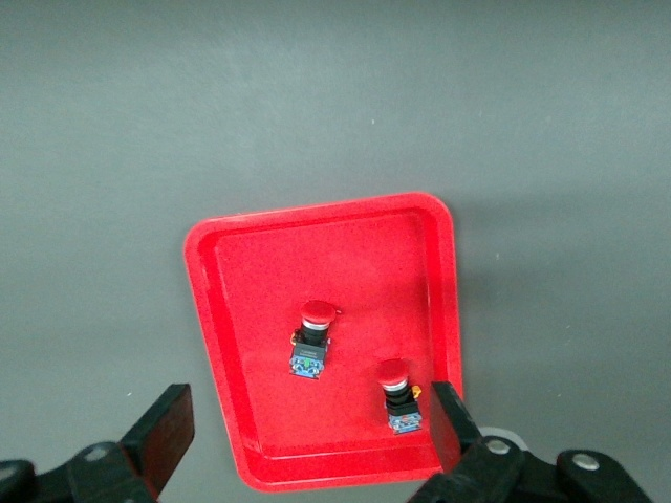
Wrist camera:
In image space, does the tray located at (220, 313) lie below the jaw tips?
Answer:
No.
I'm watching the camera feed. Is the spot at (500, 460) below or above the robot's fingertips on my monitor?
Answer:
Below.
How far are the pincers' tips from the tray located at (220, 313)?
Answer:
0.294 m.
